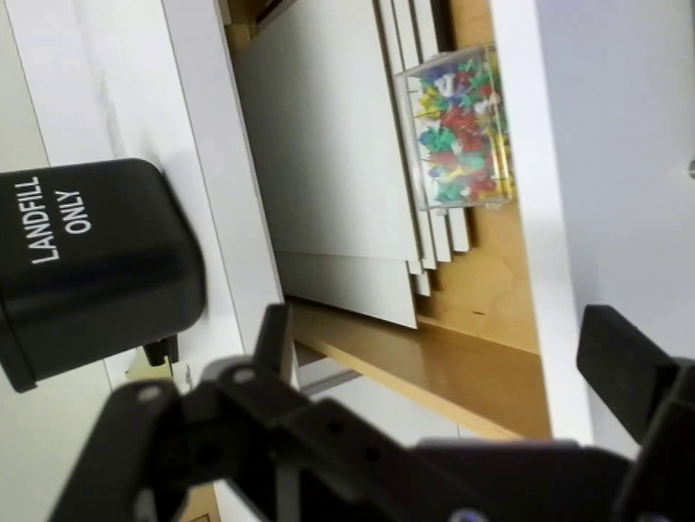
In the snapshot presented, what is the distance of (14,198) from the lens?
0.445 meters

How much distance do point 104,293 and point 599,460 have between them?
1.317 ft

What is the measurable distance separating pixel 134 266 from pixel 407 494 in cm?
39.8

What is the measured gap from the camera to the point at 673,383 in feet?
0.393

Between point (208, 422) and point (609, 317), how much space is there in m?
0.109

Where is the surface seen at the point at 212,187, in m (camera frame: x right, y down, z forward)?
(-0.102, -0.056, 0.399)

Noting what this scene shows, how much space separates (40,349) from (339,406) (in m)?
0.403

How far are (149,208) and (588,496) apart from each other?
17.61 inches

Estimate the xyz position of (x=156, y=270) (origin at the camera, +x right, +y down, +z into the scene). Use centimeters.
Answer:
(-15.8, 0.7, 43.6)

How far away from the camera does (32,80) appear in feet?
2.664

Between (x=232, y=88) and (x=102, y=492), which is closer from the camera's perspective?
(x=102, y=492)

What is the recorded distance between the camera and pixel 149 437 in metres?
0.094

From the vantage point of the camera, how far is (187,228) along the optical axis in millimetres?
473

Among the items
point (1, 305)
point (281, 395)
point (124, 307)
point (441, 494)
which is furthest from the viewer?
point (124, 307)

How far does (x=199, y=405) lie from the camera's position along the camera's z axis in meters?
0.112

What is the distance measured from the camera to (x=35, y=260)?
40.2 cm

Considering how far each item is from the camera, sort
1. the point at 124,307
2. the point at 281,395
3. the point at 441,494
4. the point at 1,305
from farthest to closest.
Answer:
1. the point at 124,307
2. the point at 1,305
3. the point at 281,395
4. the point at 441,494

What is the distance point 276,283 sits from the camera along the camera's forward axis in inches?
16.68

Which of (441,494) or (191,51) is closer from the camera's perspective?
(441,494)

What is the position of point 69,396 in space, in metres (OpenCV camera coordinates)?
(-0.496, 0.241, 0.933)

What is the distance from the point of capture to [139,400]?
0.103m

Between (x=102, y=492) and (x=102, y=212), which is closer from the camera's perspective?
(x=102, y=492)

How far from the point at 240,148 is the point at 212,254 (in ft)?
0.291
